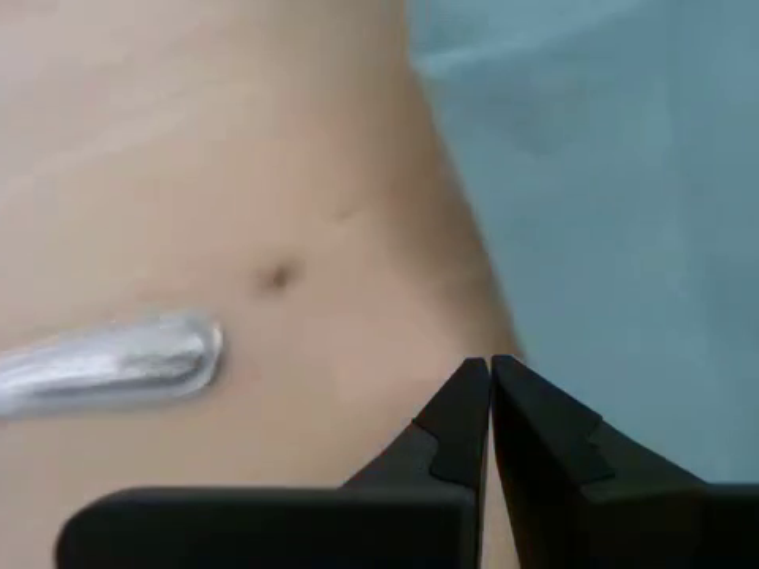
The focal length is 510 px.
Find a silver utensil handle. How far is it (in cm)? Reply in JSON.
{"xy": [83, 367], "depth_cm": 12.1}
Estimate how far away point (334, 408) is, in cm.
13.6
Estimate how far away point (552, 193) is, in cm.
13.8
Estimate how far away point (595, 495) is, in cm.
5.4
